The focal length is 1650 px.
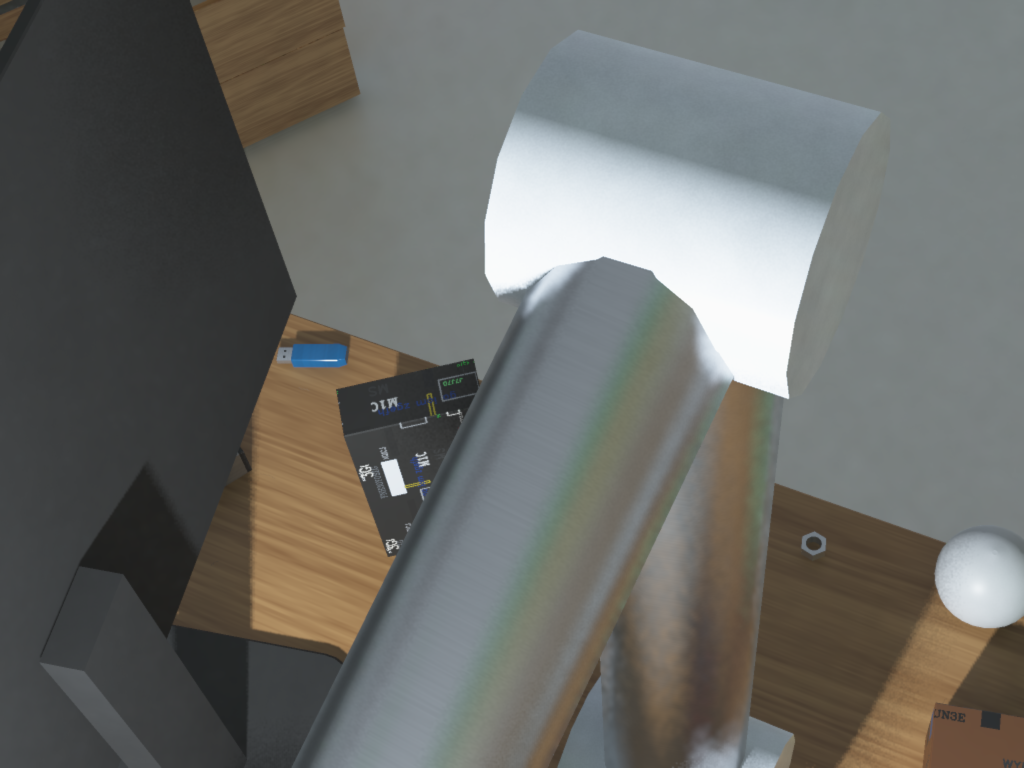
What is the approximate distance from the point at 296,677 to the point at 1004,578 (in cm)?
46.7

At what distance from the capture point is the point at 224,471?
3.417ft

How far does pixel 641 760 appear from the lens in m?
0.827

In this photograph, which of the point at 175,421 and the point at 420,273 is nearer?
the point at 175,421

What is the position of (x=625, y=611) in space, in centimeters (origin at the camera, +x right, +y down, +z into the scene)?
(5.0, 10.0, 72.1)

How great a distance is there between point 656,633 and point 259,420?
582 mm

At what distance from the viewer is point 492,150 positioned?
2.434 m

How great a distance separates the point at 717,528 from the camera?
654 millimetres

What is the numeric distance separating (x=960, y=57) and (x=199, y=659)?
67.55 inches

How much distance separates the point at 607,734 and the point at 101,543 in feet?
0.947

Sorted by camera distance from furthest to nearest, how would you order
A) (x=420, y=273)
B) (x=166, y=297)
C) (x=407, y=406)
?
(x=420, y=273) → (x=407, y=406) → (x=166, y=297)

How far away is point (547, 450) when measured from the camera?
51.7 cm

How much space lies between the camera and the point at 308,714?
1093 millimetres

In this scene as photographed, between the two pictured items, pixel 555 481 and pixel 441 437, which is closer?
pixel 555 481

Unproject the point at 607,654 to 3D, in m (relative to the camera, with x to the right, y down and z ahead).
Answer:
(0.045, 0.127, 0.775)

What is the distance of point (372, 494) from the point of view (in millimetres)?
1089

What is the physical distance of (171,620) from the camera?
99.4cm
